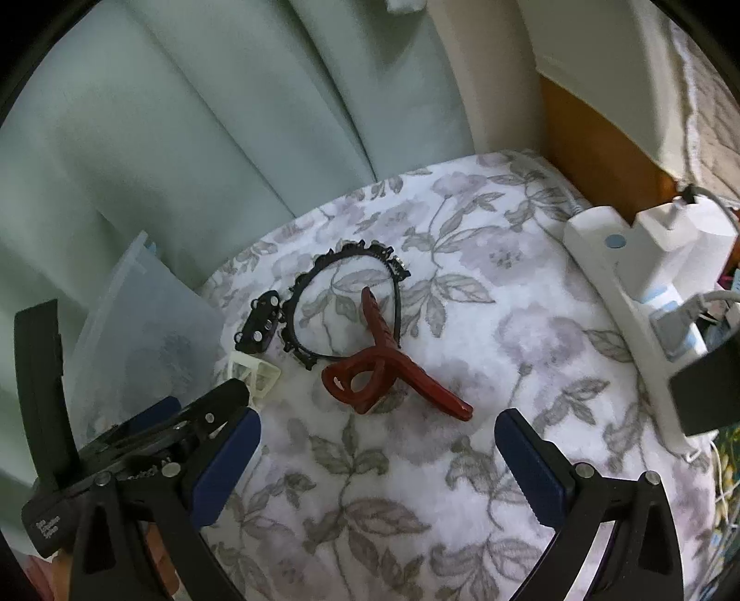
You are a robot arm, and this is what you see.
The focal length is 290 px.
Taking depth into account, what's the distance between the spot at pixel (459,297) and the container near (148,333), in millimeters? Answer in JSON.
Answer:
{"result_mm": 299}
Is the container near (148,333) more in the foreground than the spot at pixel (427,528)? Answer in JSON.
Answer:
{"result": false}
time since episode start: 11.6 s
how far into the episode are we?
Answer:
11.6 s
please estimate depth for the headband near (342,305)
In millimeters, please. Answer in JSON.
Answer:
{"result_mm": 258}
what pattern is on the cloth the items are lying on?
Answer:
flowers and leaves
Would you say the spot at pixel (529,414) is behind the spot at pixel (459,297), depth-wise, from the camera's view? Answer in JSON.
Answer:
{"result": false}
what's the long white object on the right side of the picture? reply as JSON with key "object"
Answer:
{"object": "power strip"}
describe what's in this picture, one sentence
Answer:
A gripper's view of a few hair accessories, including a dark headband and a red claw clip, on a floral cloth with a curtain behind, a translucent bin on the left and a power strip on the right.
